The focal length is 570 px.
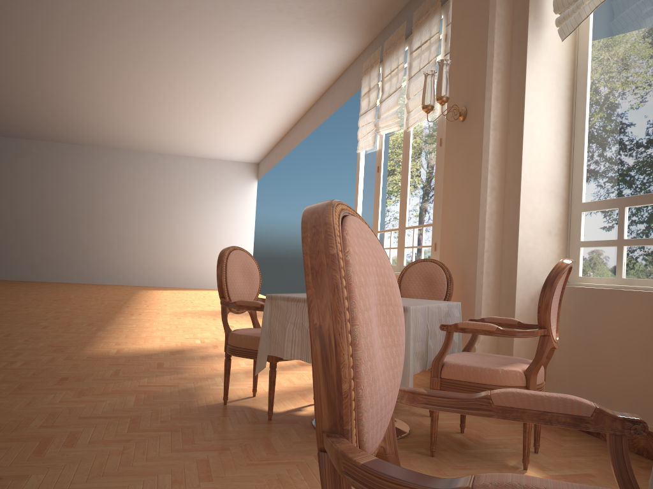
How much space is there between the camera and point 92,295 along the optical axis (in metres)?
11.8

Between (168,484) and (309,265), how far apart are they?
66.3 inches

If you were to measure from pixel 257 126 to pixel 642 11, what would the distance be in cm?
1053

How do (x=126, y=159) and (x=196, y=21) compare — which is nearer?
(x=196, y=21)

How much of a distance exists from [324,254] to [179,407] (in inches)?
108

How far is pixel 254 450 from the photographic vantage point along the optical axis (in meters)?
2.51

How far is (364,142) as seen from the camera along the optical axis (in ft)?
24.2

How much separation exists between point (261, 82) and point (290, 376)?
6877 mm

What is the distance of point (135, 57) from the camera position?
897cm

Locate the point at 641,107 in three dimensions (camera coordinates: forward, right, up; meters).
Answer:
(3.08, 1.71, 0.78)

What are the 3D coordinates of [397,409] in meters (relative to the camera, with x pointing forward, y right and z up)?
(3.40, 0.43, -0.95)

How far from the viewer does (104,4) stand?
7130mm

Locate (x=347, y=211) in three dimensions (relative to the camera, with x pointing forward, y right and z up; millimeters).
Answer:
(873, 33, 61)

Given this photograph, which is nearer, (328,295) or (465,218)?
(328,295)

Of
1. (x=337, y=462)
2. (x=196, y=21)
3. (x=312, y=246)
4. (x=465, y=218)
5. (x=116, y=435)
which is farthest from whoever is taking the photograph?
(x=196, y=21)

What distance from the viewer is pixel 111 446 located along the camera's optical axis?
8.07ft

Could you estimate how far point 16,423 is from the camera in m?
2.70

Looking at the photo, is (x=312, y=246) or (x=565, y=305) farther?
(x=565, y=305)

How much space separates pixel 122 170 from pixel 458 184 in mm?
14604

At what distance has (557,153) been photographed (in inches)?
140

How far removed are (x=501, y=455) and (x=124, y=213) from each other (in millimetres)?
15722

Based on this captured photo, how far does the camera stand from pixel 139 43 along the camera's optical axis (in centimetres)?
838

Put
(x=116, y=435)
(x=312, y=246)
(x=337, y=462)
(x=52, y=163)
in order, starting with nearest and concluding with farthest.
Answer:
(x=337, y=462) → (x=312, y=246) → (x=116, y=435) → (x=52, y=163)
